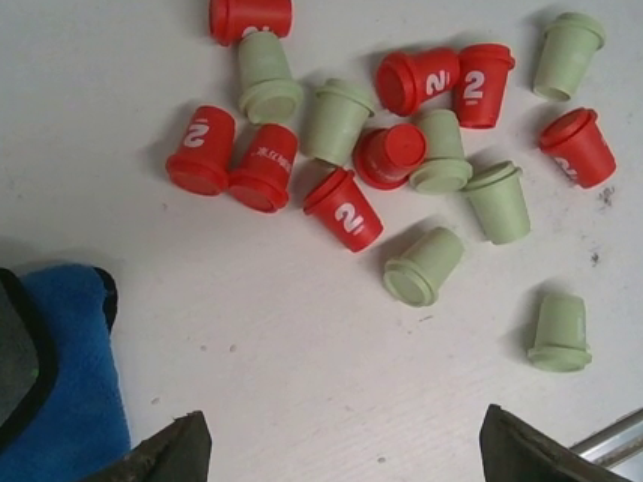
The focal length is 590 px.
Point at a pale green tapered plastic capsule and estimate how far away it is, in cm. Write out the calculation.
Position in the image: (559, 350)
Endpoints: (559, 293), (559, 371)
Span in pixels = 371 − 293 = 78 px
Actual span ≈ 4.8 cm
Distance = focal length × actual span / span in pixels = 590 × 4.8 / 78 = 36.3 cm
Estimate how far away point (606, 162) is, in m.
0.361
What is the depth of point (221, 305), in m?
0.351
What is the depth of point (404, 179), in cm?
35.5
